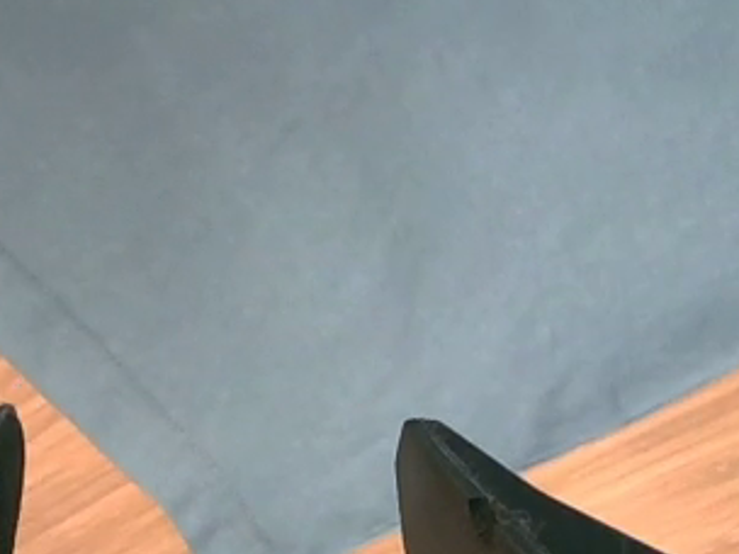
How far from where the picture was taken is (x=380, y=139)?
20.9 cm

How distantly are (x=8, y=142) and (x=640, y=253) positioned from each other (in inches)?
5.72

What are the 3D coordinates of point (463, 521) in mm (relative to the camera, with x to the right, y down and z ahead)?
(11, 28, 112)

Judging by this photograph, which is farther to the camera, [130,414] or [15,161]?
[130,414]

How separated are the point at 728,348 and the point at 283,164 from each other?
11.4 cm

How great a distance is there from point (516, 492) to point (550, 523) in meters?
0.01

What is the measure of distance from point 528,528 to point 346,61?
12.5 cm

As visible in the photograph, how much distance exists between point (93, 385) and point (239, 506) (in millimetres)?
57

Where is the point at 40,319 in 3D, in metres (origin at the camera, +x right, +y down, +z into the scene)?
(-0.085, 0.011, 0.237)

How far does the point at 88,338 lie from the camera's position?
0.24 meters

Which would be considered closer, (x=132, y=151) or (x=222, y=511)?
(x=132, y=151)

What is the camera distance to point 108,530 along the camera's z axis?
0.917ft

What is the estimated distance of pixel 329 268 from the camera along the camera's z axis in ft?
0.75

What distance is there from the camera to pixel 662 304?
0.758 ft

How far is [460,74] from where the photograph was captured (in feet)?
0.66

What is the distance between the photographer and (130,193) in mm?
217

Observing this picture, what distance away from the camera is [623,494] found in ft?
0.87

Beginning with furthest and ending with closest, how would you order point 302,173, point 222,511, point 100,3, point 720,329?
point 222,511 > point 720,329 > point 302,173 > point 100,3

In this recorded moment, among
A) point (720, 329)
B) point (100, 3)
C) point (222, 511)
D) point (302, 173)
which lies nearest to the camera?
point (100, 3)

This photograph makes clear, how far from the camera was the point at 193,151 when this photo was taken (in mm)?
211

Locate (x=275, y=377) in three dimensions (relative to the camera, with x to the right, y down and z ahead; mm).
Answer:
(-25, 26, 245)

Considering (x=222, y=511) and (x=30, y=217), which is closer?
(x=30, y=217)

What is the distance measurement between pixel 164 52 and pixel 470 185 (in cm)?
7.2
